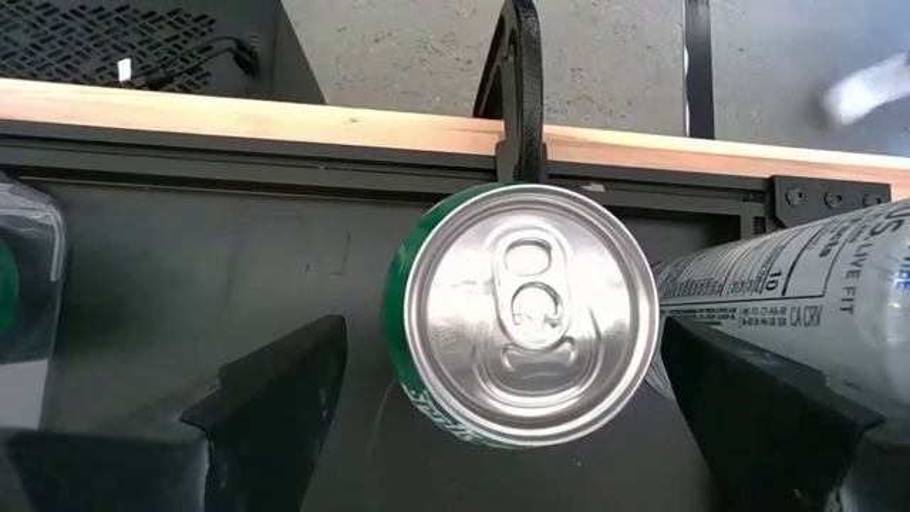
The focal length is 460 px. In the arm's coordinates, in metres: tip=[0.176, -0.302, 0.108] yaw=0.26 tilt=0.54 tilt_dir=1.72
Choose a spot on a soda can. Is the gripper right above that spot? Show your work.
Soda can: pixel (519, 300)
Going straight down, the gripper lands at: (505, 336)
Error right in the picture ~ 0.002 m
Error up in the picture ~ 0.008 m
Picture right, in the arm's axes = (cos(yaw), sin(yaw)) = (cos(0.26), sin(0.26)) = (0.966, 0.257)
Picture up, in the arm's axes = (-sin(yaw), cos(yaw)) = (-0.257, 0.966)
Move = error right * picture right + error up * picture up = 0.002 * (0.966, 0.257) + 0.008 * (-0.257, 0.966) = (0.000, 0.008) m
New position = tip + move = (0.176, -0.302) + (0.000, 0.008) = (0.176, -0.294) m
Length of the move = sqrt(0.000**2 + 0.008**2) = 0.008 m
Lined up (within 0.02 m)? 0.008 < 0.02, so yes
